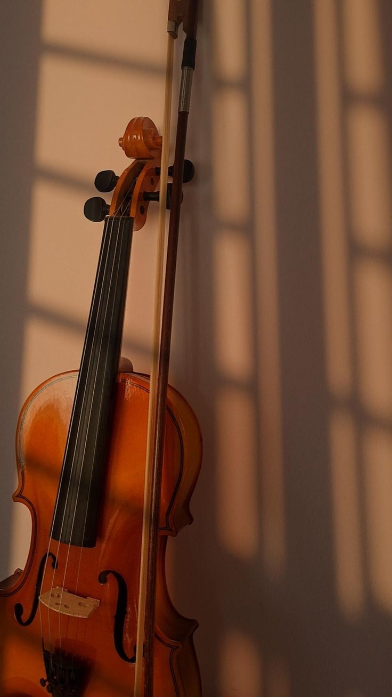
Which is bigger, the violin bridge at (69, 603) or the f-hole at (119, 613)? f-hole
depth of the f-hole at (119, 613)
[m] 0.624
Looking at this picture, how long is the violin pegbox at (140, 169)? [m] 0.097
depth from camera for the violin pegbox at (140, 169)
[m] 0.738
